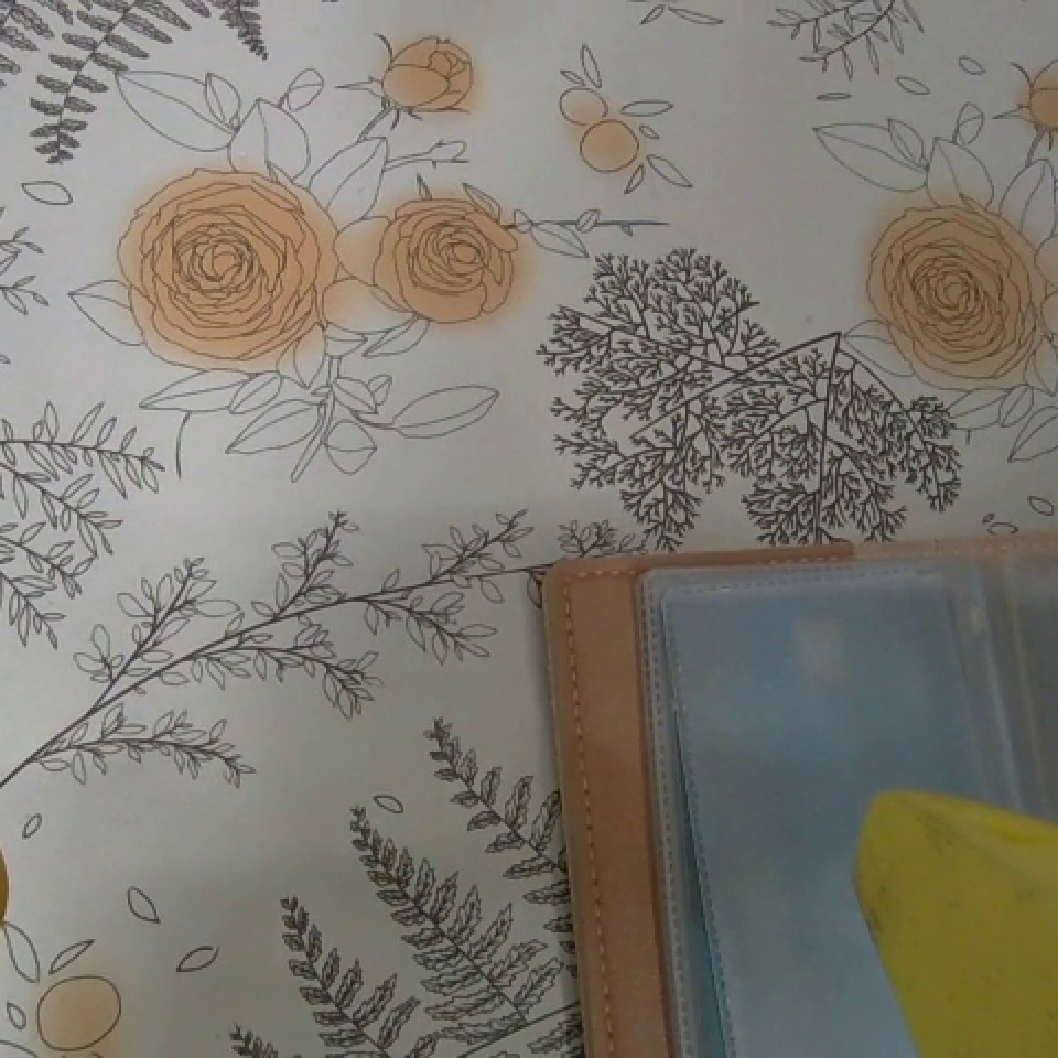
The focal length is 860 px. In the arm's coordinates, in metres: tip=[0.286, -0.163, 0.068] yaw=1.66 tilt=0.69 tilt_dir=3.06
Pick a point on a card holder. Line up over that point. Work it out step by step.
Card holder: pixel (823, 752)
Going straight down, the gripper lands at: (383, 803)
Gap right in the picture ≈ 0.079 m
Gap up in the picture ≈ 0.007 m
Picture right, in the arm's axes = (cos(yaw), sin(yaw)) = (cos(1.66), sin(1.66)) = (-0.089, 0.996)
Picture up, in the arm's axes = (-sin(yaw), cos(yaw)) = (-0.996, -0.089)
Move = gap right × picture right + gap up × picture up = 0.079 × (-0.089, 0.996) + 0.007 × (-0.996, -0.089) = (-0.014, 0.078) m
Target = tip + move = (0.286, -0.163) + (-0.014, 0.078) = (0.272, -0.085) m
Distance to move = √((-0.014)² + 0.078²) = 0.079 m
Lined up before moving (within 0.02 m)? 0.079 ≥ 0.02, so no
